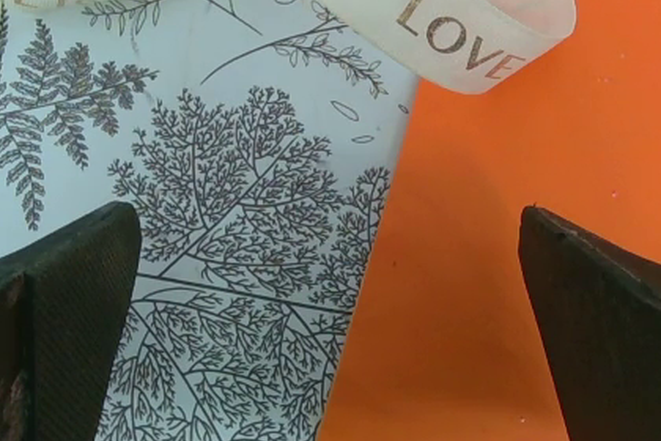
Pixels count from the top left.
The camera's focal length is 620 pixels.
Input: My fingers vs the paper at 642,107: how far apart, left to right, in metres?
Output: 0.089 right
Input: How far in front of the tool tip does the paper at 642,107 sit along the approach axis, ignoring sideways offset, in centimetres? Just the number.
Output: 3.8
